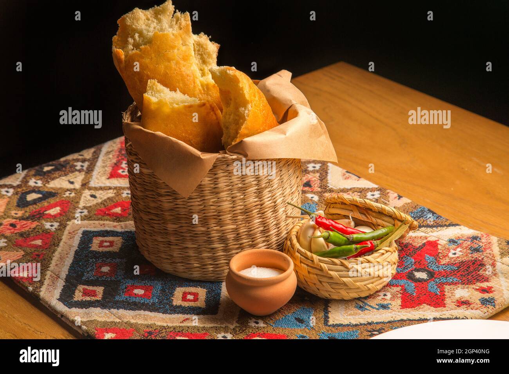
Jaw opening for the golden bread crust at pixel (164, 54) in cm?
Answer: About 11.4 centimetres
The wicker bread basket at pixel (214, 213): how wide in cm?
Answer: About 17.8 centimetres
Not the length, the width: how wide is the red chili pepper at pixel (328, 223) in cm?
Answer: About 1.1 centimetres
